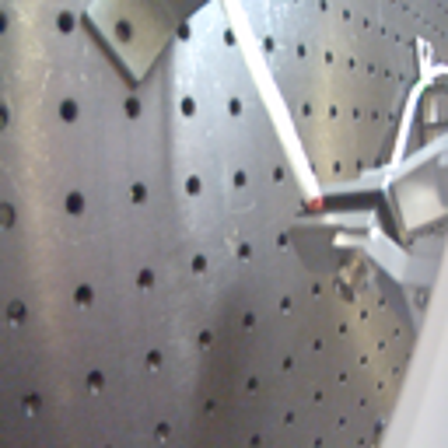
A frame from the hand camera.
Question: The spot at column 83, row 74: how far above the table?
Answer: 0.0cm

